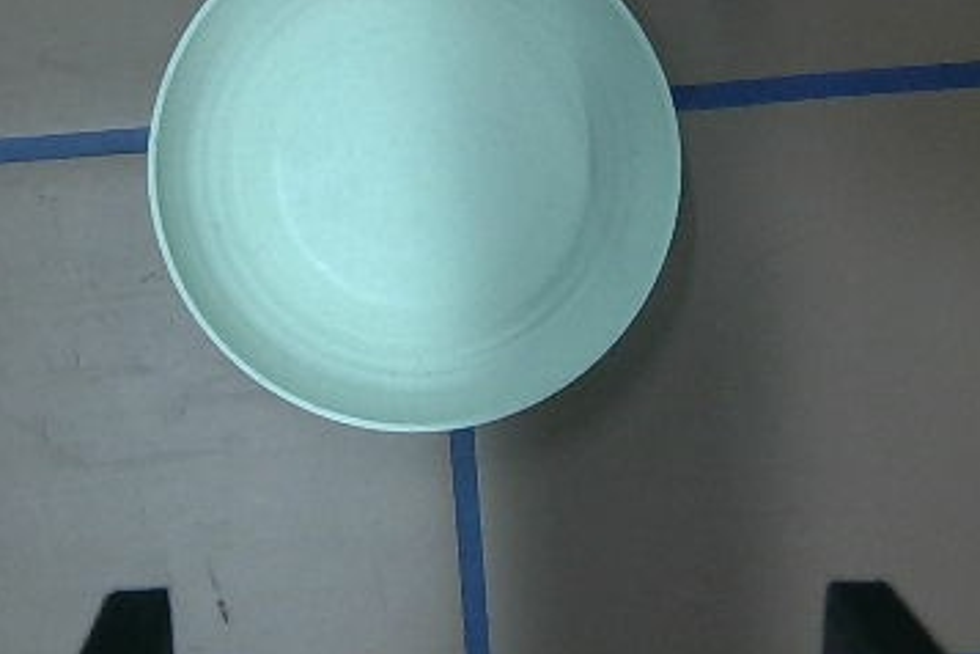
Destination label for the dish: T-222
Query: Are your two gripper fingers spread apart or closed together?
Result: Spread apart
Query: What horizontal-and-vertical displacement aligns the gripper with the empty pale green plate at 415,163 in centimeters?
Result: Roughly 0.4cm to the left and 2.7cm up.
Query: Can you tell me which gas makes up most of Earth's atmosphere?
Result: Nitrogen makes up most of Earth's atmosphere.
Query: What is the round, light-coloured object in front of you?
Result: It is a pale green plate or shallow bowl.
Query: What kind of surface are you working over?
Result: A flat grey surface with blue tape lines
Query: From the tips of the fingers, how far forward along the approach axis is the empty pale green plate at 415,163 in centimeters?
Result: 34.1cm more.
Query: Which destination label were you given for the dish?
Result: The destination label for the dish is T-222.
